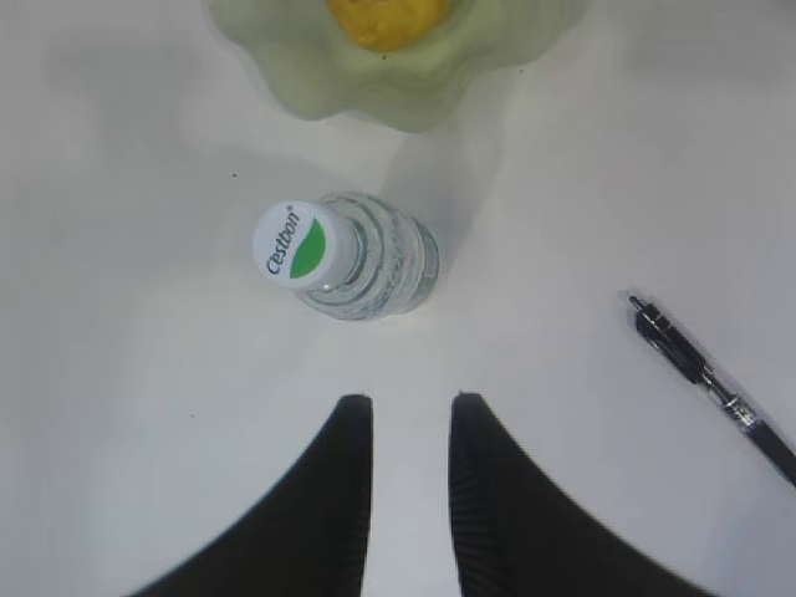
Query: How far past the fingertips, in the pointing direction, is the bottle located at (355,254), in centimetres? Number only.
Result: 10.8
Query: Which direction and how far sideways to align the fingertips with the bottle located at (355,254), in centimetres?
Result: left by 1.9
